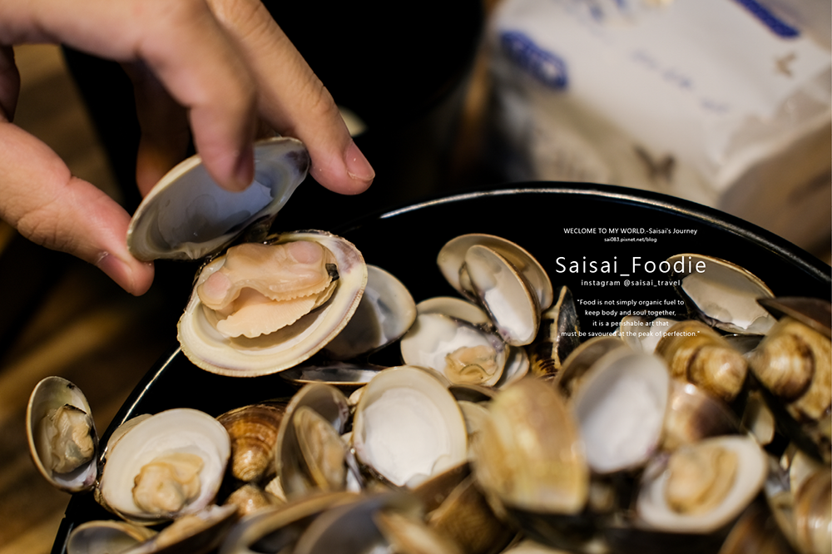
How far away does the open clam shell seen at 284,338 sit from the point where this was shot?
215 mm

How far away does the clam seen at 254,272 sit from the point where this was shot?
210 mm

How far away does the empty clam shell seen at 210,205 sit from the point where this was shot?
212 mm

How far away does the brown shell exterior seen at 253,439 sit from the point where this was shot?
205 mm

